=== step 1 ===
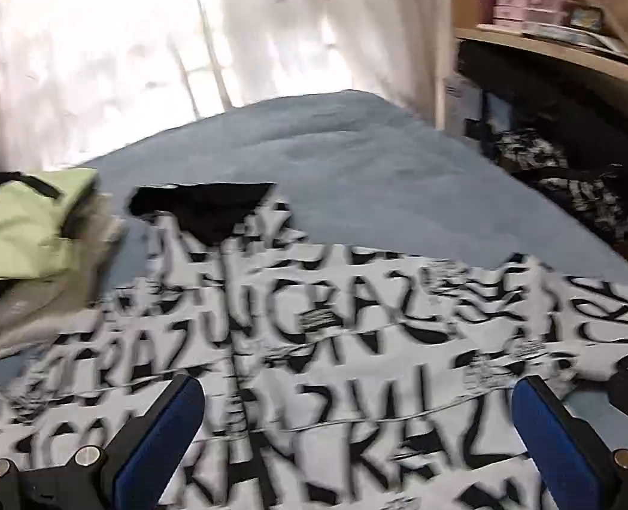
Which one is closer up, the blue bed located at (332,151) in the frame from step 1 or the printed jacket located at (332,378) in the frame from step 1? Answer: The printed jacket.
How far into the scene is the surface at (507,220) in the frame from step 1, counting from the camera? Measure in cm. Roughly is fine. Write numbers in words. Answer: Fifty-four centimetres.
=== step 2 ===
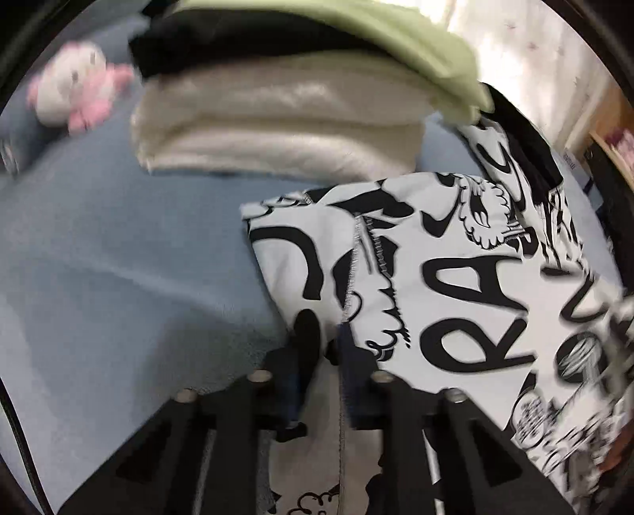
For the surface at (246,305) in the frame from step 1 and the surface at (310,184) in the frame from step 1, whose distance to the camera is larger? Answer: The surface at (310,184) in the frame from step 1.
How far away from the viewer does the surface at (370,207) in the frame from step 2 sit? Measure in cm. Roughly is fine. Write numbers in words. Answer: Sixteen centimetres.
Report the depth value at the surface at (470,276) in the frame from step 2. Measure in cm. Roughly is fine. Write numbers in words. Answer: Fifteen centimetres.
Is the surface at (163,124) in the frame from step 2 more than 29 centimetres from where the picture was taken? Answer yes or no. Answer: No.
